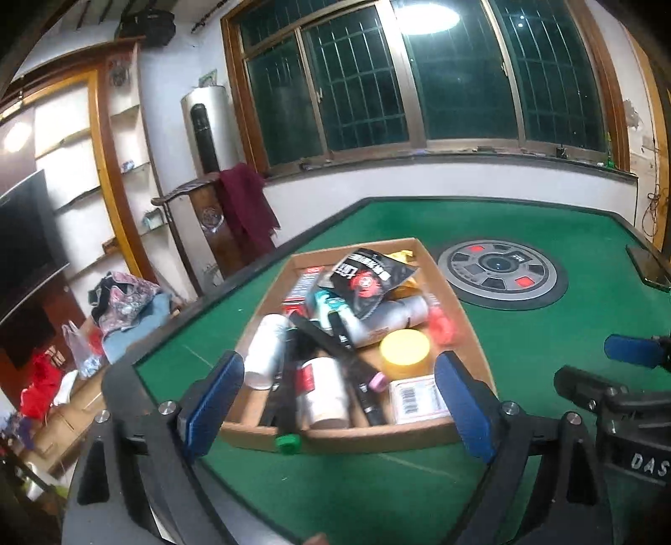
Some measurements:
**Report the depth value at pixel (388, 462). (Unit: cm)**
13.8 cm

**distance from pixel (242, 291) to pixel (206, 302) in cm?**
6.4 cm

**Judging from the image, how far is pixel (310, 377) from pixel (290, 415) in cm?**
4.5 cm

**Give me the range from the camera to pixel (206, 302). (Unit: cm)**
38.3 cm

